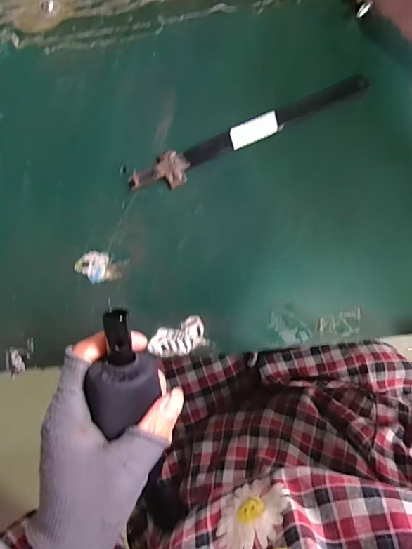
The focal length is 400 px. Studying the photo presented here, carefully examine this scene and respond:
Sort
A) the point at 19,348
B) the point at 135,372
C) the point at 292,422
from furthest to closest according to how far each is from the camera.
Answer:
the point at 292,422, the point at 19,348, the point at 135,372

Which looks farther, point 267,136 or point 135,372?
point 267,136

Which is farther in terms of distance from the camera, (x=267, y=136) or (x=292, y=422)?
(x=292, y=422)

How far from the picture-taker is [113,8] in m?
0.289

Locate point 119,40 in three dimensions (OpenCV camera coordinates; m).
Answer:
(-0.063, -0.170, 0.290)

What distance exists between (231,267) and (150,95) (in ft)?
0.449

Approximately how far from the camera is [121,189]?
0.292 meters

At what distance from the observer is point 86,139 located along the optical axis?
0.295 metres

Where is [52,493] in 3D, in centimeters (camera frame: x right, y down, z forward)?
(-8.8, 12.5, 22.8)

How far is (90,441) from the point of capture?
0.237 m

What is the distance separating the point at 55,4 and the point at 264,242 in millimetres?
232

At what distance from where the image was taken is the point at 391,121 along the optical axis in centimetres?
27.2

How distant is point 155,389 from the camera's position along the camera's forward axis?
25.3 centimetres

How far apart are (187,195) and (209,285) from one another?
0.218 feet

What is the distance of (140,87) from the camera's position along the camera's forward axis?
0.948ft

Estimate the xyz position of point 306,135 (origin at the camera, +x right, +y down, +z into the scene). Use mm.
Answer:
(70, -96, 277)

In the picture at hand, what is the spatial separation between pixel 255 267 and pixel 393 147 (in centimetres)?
12.4

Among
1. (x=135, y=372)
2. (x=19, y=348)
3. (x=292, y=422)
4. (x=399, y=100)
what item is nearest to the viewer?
(x=135, y=372)

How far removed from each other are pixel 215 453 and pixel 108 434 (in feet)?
0.525

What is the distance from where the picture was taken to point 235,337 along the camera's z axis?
0.288 m

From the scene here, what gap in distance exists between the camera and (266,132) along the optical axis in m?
0.278

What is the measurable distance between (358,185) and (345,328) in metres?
0.100
